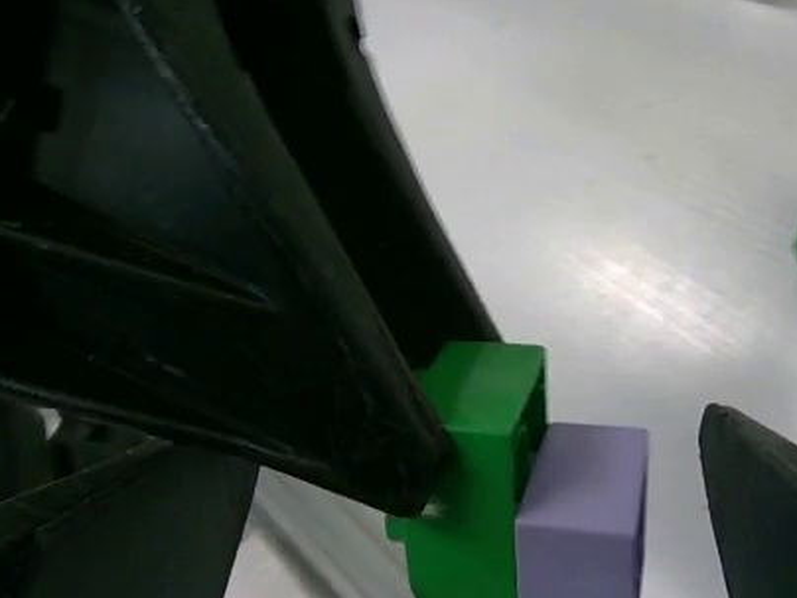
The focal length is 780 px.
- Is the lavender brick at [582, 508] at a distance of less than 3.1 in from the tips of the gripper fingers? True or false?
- True.
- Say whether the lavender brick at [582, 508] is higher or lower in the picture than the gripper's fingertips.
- Lower.
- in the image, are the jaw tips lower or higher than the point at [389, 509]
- Higher.
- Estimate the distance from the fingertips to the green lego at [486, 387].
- 23 mm.
